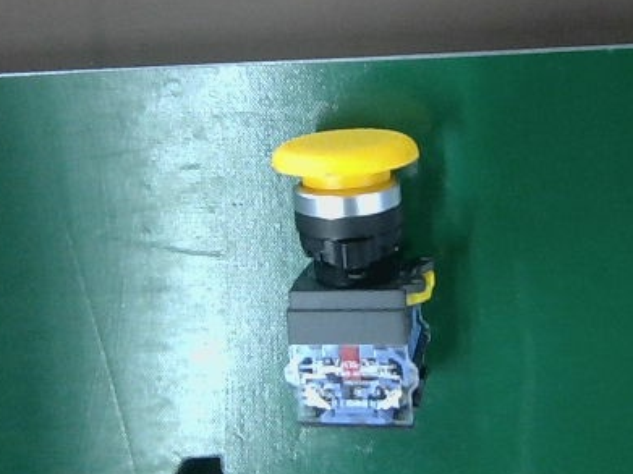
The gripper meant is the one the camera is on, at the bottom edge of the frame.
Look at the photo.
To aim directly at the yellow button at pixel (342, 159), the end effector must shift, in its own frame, up.
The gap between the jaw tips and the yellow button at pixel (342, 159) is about 0.08 metres.
